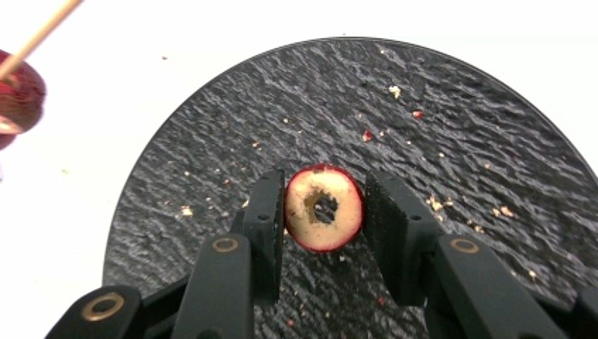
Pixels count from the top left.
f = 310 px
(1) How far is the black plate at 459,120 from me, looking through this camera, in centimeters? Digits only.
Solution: 12.7
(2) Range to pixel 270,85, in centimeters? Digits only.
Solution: 14.4
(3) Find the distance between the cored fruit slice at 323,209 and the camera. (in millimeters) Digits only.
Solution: 97
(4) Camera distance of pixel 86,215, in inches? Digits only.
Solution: 6.9
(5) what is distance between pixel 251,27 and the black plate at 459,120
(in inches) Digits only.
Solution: 4.7
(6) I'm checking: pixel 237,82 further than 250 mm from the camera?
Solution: Nope
